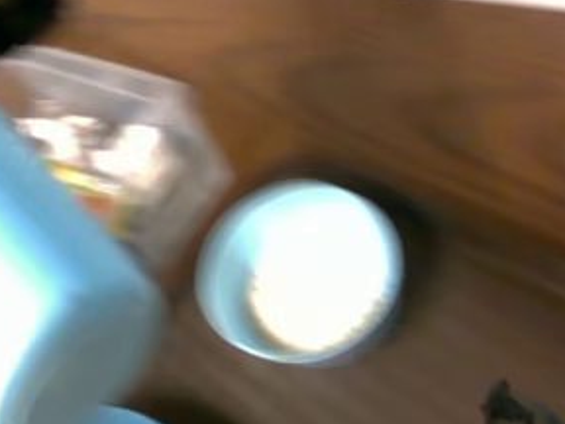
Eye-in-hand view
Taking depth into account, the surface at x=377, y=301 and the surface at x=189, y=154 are 7.0 inches apart.
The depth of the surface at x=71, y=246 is 6.2 inches.
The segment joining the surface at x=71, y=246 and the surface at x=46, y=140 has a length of 18.5 inches.
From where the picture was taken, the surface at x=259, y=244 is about 17.8 inches away.
